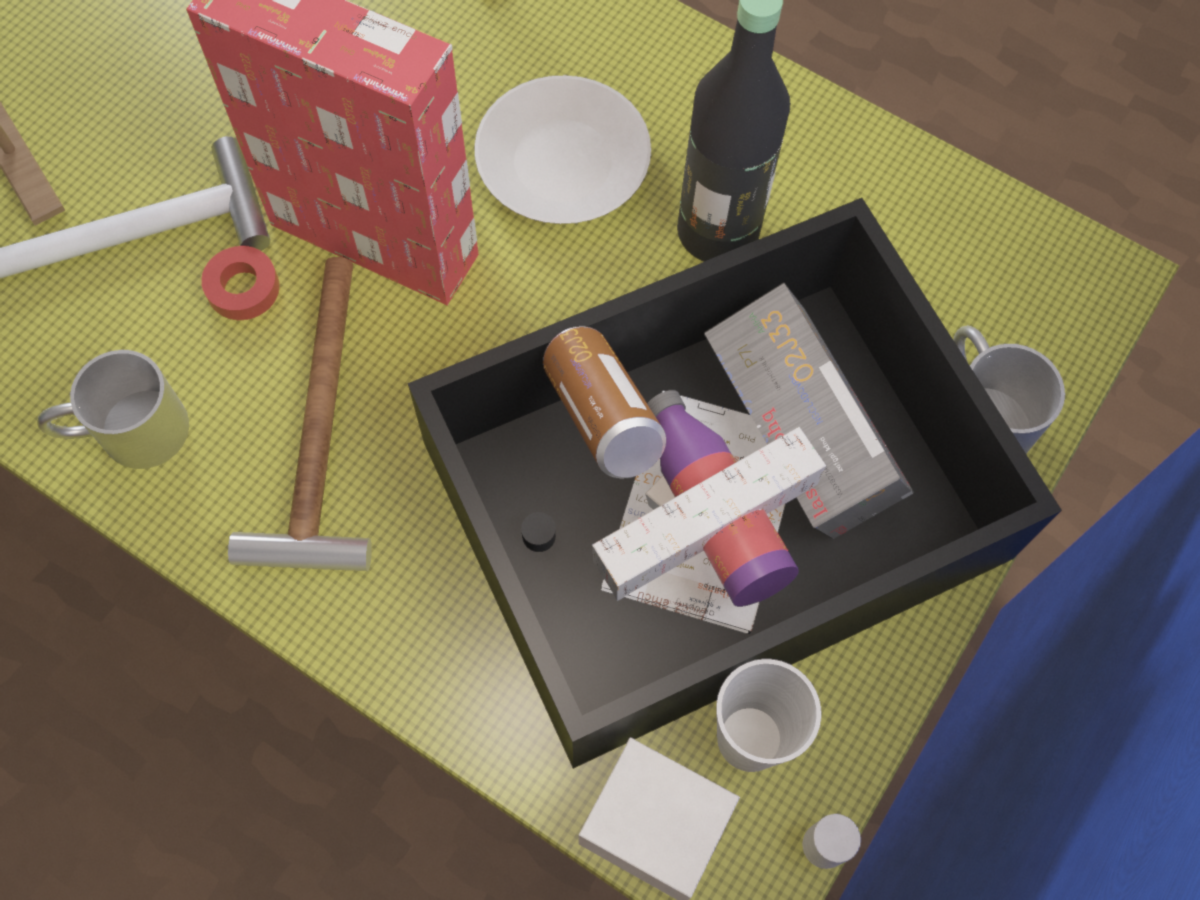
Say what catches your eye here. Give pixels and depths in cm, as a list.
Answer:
- bottle [734, 139]: 102.5 cm
- box [813, 402]: 104.8 cm

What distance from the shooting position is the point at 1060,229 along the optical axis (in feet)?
4.00

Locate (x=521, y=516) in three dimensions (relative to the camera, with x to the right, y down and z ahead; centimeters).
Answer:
(-6.5, 5.5, 110.0)

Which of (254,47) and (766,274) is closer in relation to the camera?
(254,47)

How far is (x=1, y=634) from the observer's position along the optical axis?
2.01 meters

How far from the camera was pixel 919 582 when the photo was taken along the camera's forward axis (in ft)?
3.23

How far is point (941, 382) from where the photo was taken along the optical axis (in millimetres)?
1057

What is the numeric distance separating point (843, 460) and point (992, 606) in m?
1.13

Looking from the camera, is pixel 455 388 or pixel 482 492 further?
pixel 482 492

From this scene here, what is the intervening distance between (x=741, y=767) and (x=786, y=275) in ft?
1.34

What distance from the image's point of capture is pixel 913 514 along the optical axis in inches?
43.58

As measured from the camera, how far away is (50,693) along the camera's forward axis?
1980 millimetres

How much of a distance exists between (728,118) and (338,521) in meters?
0.45

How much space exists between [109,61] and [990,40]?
1.74 m

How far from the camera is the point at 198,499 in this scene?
1.10 metres

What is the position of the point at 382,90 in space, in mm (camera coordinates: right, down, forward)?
(-150, -248, 916)

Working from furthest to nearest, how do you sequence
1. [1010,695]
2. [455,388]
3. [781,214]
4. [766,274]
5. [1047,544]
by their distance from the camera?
[1047,544] > [1010,695] > [781,214] > [766,274] > [455,388]

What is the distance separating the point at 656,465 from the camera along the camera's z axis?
1.11 metres
